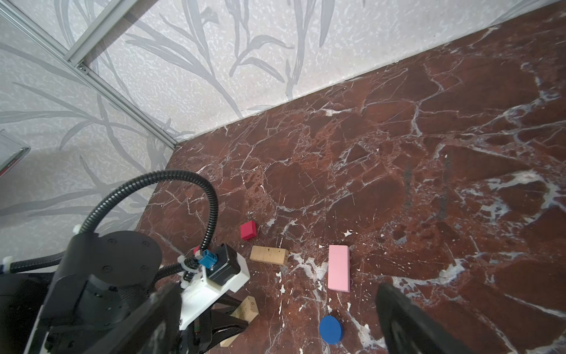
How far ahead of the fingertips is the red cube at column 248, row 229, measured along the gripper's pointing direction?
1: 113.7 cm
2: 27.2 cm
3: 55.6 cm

2

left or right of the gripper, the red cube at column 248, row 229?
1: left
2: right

1

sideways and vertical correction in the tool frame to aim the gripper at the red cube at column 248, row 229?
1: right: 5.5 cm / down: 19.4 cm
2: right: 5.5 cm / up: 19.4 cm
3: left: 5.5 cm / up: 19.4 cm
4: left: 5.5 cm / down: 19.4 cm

4

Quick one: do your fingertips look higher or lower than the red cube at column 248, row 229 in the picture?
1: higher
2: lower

2

